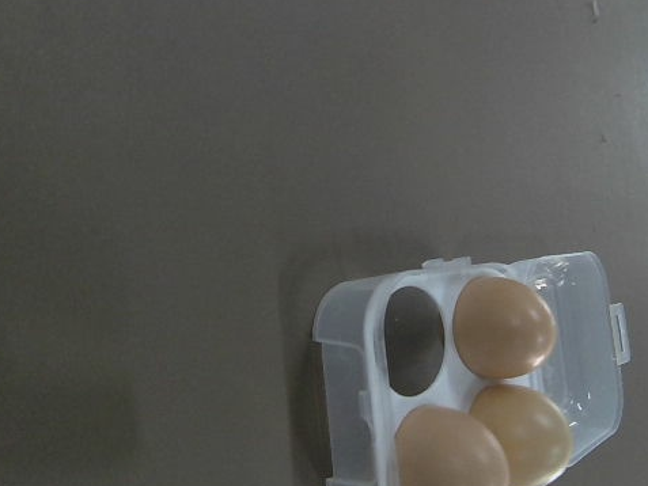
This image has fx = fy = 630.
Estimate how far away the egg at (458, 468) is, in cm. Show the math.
True size ≈ 3.9 cm
Edges: (398, 468), (508, 468)
Size in pixels = 508 - 398 = 110 px
Distance from the camera = focal length * true size / size in pixels = 630 * 3.9 / 110 = 22.3 cm
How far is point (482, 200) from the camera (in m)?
0.340
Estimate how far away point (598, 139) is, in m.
0.454
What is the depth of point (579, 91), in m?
0.442
